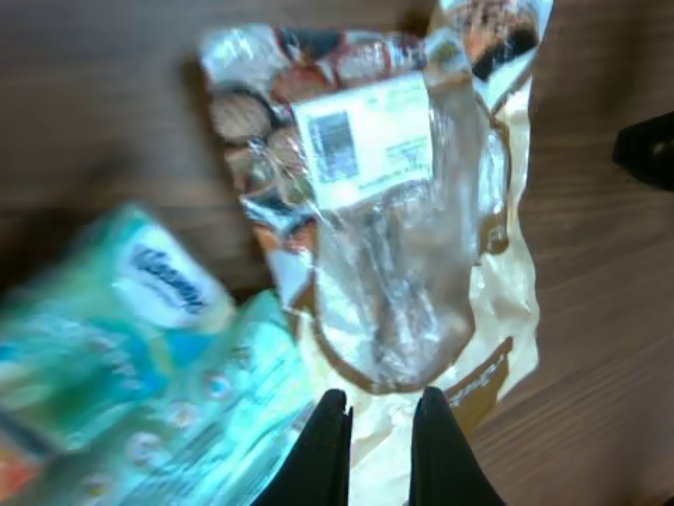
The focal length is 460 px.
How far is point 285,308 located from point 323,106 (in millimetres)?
77

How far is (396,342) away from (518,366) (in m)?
0.11

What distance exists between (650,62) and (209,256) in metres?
0.28

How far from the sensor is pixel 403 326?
0.20m

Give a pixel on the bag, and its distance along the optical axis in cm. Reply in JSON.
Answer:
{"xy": [400, 267], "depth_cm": 19.4}

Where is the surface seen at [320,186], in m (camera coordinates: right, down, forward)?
(-0.006, -0.024, 0.168)

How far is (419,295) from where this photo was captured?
201 millimetres

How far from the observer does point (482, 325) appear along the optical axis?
0.762 feet

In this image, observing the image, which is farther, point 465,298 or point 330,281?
point 465,298

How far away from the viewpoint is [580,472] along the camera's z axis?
347 millimetres

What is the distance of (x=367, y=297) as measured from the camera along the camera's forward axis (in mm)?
190

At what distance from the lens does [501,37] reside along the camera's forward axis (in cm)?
19.2

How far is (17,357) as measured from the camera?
0.14 m

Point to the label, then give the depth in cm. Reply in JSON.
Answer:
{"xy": [360, 134], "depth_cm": 16.7}

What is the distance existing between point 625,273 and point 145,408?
0.31m

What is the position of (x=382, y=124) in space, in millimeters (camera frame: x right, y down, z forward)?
(17, -48, 170)

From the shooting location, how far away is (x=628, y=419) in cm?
35.8

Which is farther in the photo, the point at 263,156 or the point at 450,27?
the point at 450,27

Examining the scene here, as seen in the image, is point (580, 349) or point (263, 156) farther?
point (580, 349)
